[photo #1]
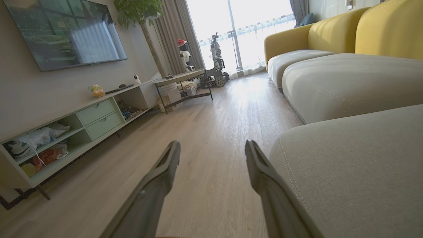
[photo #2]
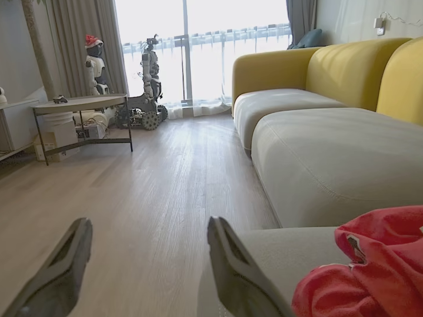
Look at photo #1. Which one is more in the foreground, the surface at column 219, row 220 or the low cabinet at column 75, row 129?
surface at column 219, row 220

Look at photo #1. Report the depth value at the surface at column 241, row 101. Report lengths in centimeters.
203

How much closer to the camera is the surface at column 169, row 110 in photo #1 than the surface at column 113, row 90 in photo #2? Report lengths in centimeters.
118

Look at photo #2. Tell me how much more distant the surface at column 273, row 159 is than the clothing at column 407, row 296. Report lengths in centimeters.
94

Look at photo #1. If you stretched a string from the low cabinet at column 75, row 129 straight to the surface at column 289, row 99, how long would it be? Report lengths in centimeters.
188

